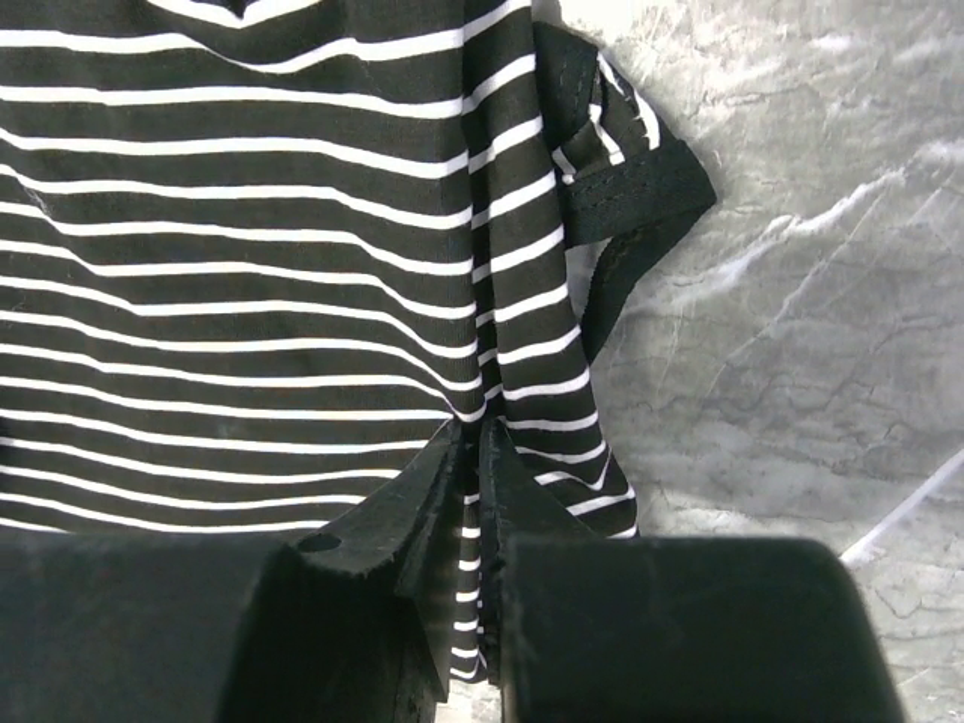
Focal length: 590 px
Q1. How far forward along the approach axis does the striped cloth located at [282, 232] sit relative to the gripper's fingertips?
A1. Approximately 2.4 cm.

Q2. sideways move needed to align with the striped cloth?
A2. Should be 4.2 cm to the left.

